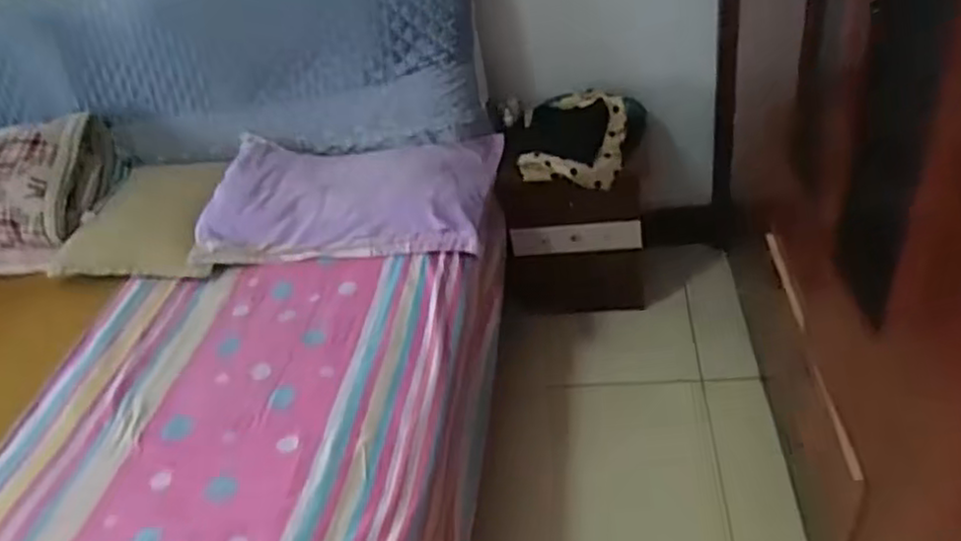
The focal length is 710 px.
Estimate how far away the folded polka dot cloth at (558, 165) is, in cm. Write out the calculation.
Edge pixels: (517, 158), (622, 157)
Physical size ≈ 26.9 cm
Size in the image = sqrt((622 - 517)^2 + (158 - 157)^2) = 105 px
Distance from the camera = focal length * physical size / size in the image = 710 * 26.9 / 105 = 181.9 cm
